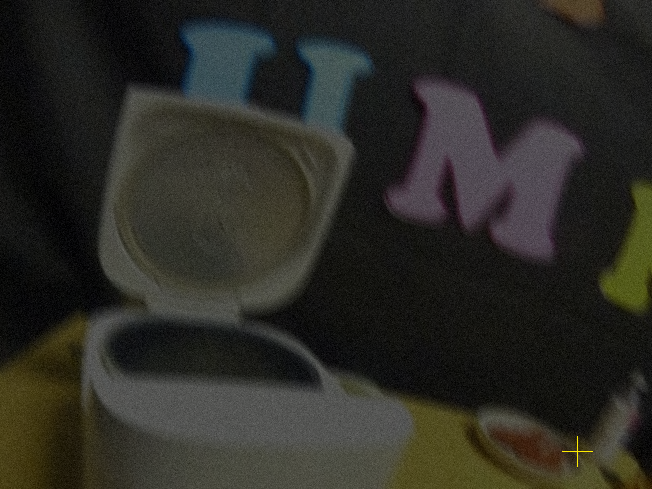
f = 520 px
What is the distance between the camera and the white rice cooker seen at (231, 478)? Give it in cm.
Roughly 26.3 cm.
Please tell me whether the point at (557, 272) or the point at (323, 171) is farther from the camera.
The point at (557, 272).
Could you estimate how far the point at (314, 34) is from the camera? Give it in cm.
Roughly 88.9 cm.
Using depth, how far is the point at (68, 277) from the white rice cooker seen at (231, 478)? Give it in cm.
Roughly 73.9 cm.
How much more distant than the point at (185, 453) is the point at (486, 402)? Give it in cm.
Roughly 72.1 cm.
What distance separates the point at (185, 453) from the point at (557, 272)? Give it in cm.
Roughly 90.5 cm.
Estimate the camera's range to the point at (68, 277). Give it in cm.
Roughly 86.0 cm.
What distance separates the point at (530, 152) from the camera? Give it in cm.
Roughly 93.5 cm.
